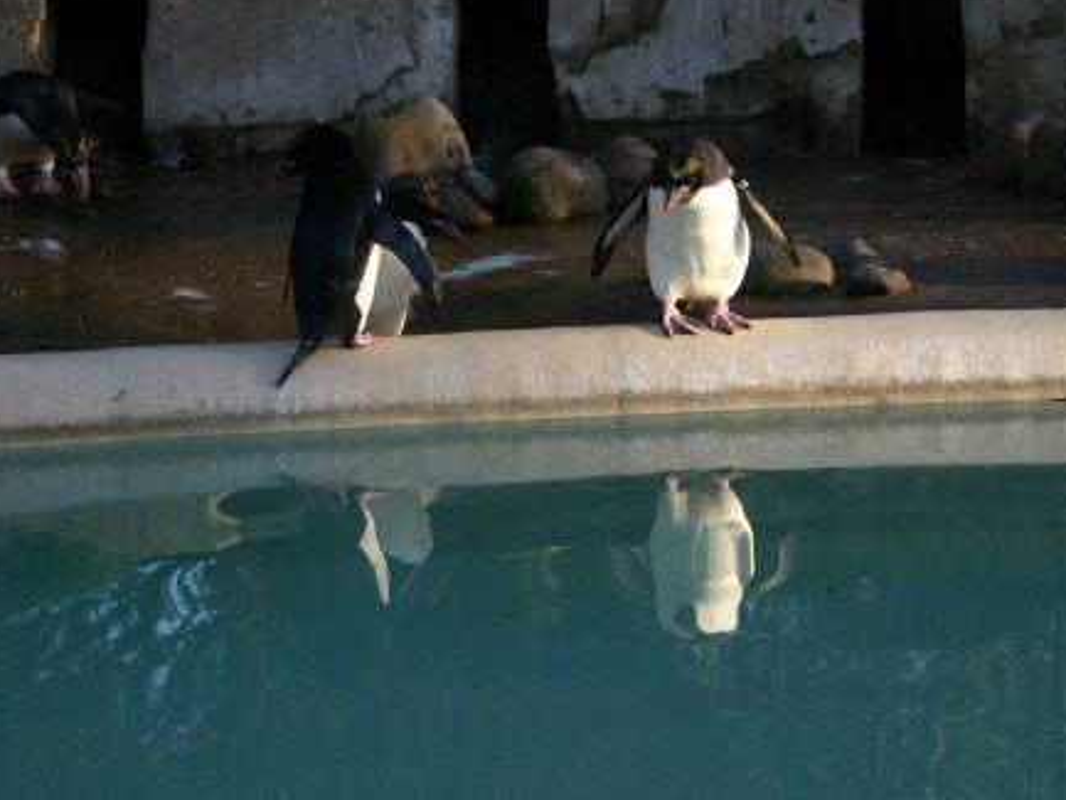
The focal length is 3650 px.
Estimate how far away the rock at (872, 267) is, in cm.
1003.3
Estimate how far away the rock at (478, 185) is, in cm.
1242.0
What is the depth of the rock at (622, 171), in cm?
1323.7
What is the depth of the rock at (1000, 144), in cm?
1323.0
